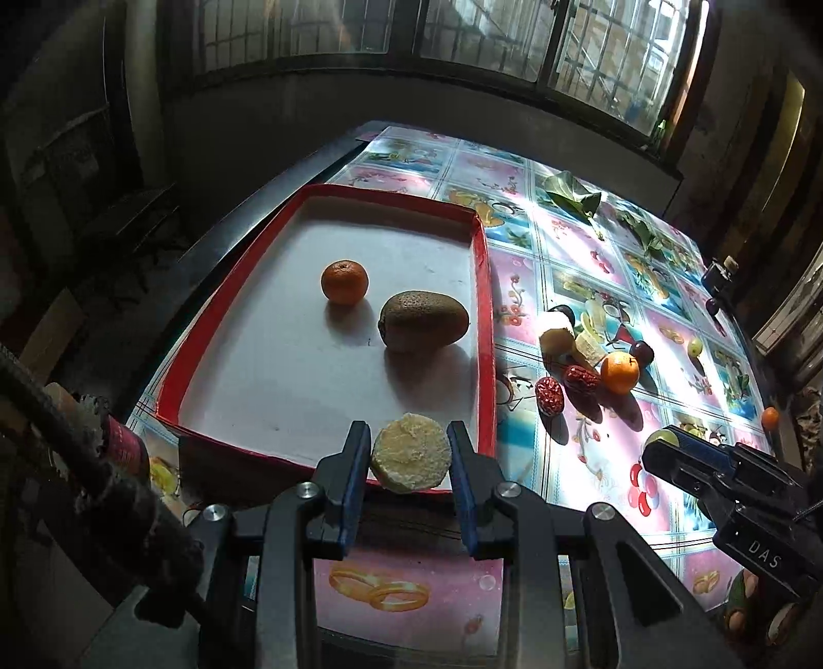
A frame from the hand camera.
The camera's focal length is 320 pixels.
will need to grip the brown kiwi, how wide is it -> 40 mm
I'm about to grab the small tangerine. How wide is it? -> 36 mm
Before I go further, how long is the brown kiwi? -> 61 mm
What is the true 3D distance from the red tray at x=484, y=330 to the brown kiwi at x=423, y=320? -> 52 mm
